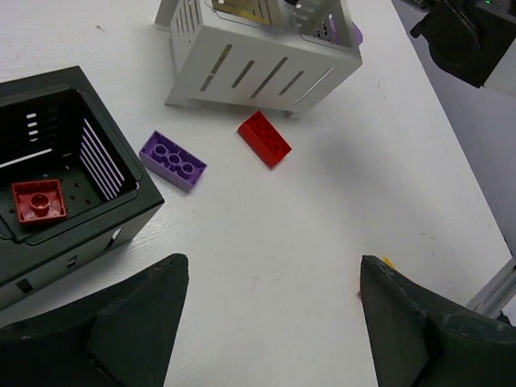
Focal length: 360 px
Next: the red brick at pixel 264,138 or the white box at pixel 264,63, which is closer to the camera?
The nearer one is the white box.
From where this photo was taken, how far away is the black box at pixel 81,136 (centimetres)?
27.2 centimetres or so.
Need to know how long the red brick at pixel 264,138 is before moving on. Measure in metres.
0.064 metres, roughly.
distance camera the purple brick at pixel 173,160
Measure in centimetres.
The purple brick at pixel 173,160 sits about 38.4 centimetres away.
